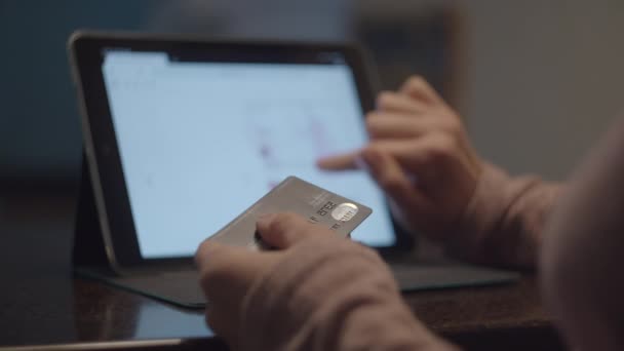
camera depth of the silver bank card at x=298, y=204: 0.569 m
